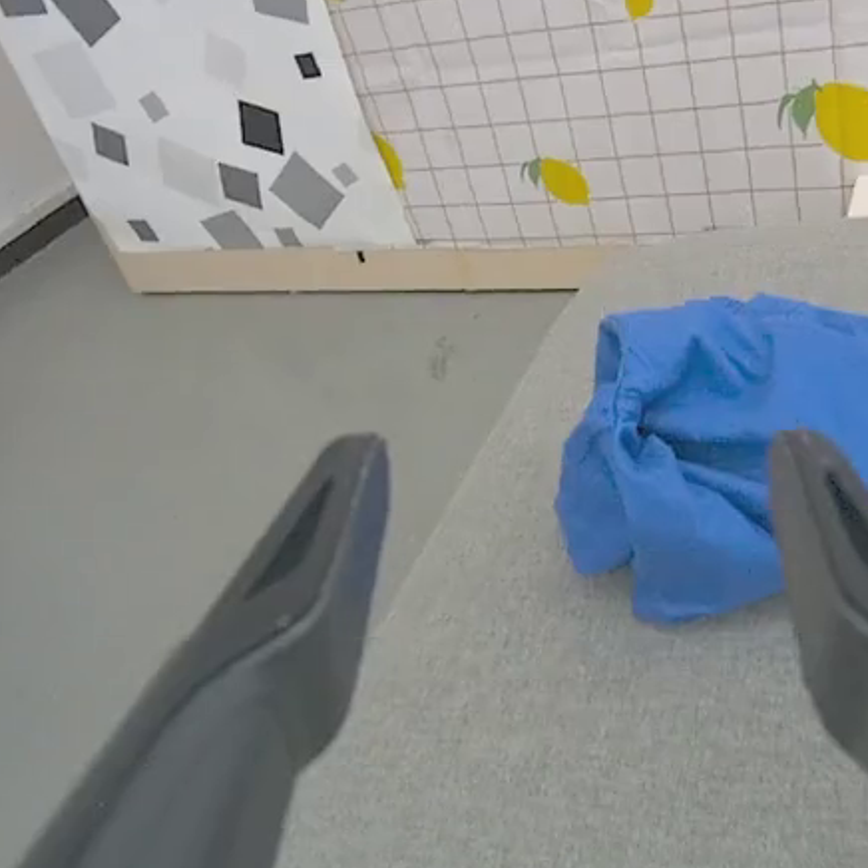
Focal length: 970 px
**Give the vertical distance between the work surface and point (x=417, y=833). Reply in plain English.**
Its height is 0.0 inches.

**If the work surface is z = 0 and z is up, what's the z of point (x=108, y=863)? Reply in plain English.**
Its height is 9.3 inches.

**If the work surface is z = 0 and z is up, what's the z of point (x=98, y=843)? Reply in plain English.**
It's 9.3 inches up.

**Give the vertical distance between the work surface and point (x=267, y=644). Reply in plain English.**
Its height is 9.1 inches.

